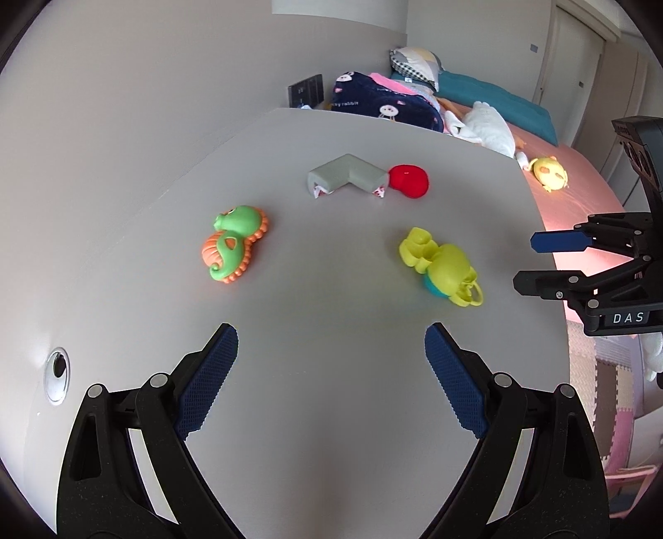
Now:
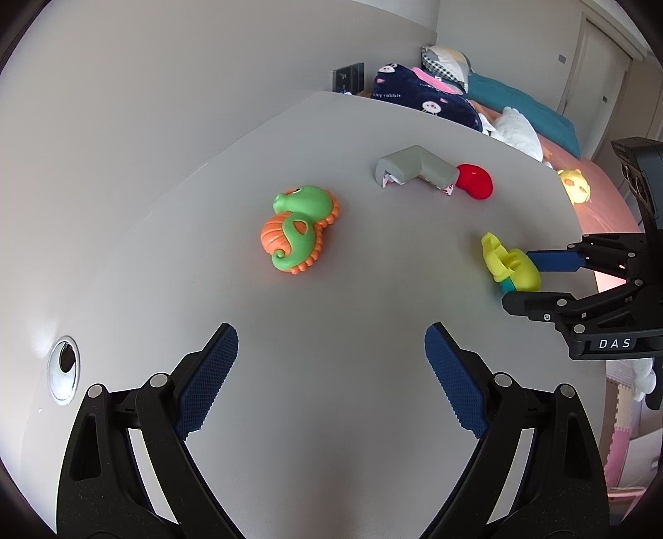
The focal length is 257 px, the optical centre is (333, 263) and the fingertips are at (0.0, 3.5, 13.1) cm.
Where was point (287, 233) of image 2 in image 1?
[219, 249]
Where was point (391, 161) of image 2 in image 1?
[318, 173]
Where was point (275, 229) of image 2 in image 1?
[212, 245]
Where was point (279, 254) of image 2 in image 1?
[214, 267]
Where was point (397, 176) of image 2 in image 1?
[324, 186]
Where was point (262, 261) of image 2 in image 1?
[205, 273]
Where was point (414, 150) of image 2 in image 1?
[344, 159]
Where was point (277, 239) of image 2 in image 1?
[213, 254]
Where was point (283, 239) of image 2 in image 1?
[217, 255]
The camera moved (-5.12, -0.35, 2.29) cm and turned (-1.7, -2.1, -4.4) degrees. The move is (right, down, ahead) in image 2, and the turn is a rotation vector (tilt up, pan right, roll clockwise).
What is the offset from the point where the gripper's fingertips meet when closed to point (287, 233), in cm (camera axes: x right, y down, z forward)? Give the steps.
Same point in image 1: (219, 249)
Lens distortion: too large to triangulate
Depth ≈ 16.9 cm
Right of the camera = (x - centre x) * depth / focal length = (287 - 333) * 16.9 / 257 = -3.0 cm
Down from the camera = (y - centre y) * depth / focal length = (233 - 263) * 16.9 / 257 = -2.0 cm
Offset = (right, down, depth) - fingertips = (-3.0, -2.0, 16.9) - (0.0, 3.5, 13.1) = (-3.0, -5.5, 3.8) cm
If I closed now, would that point be between the fingertips? no
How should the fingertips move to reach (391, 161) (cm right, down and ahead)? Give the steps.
Same point in image 1: (318, 173)
Lens distortion: too large to triangulate
Depth ≈ 21.6 cm
Right of the camera ≈ 5.3 cm
Down from the camera ≈ -9.3 cm
Offset = (right, down, depth) - fingertips = (5.3, -9.3, 21.6) - (0.0, 3.5, 13.1) = (5.3, -12.8, 8.5) cm
If I closed now, would that point be between the fingertips? no
